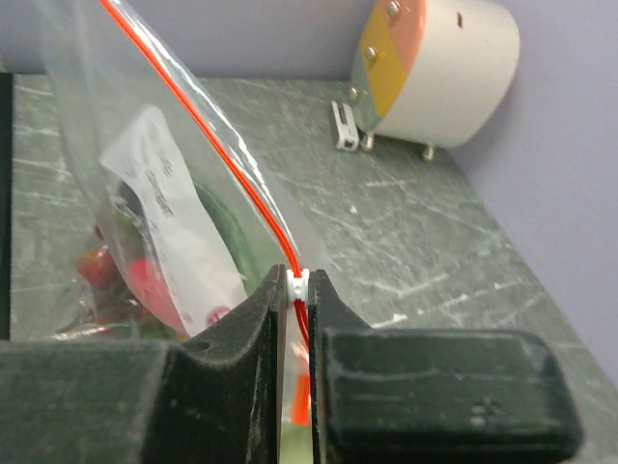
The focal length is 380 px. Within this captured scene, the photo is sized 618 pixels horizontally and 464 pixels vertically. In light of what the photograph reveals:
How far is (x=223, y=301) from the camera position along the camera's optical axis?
6.57 inches

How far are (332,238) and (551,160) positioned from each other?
1.167 ft

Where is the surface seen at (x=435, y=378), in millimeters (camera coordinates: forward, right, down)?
(32, 10, 13)

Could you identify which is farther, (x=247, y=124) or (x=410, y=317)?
(x=247, y=124)

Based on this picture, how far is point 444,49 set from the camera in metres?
0.51

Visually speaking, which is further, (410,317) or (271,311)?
(410,317)

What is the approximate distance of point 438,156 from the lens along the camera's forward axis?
2.418 ft

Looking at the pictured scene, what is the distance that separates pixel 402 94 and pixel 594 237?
34.1cm

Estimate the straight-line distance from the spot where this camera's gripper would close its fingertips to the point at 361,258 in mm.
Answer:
396

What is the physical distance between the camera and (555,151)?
56.5 centimetres

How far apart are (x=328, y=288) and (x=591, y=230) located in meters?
0.57

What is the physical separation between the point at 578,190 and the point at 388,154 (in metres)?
0.30

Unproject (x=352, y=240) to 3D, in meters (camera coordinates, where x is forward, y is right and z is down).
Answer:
(0.554, 0.053, 0.016)

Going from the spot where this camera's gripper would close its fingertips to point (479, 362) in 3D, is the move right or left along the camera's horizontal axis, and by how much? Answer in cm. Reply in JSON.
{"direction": "right", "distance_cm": 1.7}

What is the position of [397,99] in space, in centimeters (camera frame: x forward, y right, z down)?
(54.8, 11.7, -18.8)

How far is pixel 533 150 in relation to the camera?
0.60 m

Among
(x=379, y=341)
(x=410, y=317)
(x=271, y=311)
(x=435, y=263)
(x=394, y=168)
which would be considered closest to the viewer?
(x=379, y=341)

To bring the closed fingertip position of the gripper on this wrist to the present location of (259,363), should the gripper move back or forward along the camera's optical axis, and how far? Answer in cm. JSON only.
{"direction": "back", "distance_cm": 8.0}

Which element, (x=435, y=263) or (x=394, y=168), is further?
(x=394, y=168)

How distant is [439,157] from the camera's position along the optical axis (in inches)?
28.97

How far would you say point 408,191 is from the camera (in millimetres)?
650

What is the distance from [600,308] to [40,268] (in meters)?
0.73

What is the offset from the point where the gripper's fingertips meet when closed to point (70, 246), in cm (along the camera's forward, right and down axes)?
(27.9, -27.7, 0.2)

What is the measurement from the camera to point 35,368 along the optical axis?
0.104 feet

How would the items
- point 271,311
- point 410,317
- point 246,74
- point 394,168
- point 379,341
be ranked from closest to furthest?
1. point 379,341
2. point 271,311
3. point 410,317
4. point 394,168
5. point 246,74

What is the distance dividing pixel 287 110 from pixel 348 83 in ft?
0.61

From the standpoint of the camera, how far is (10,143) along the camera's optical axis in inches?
18.97
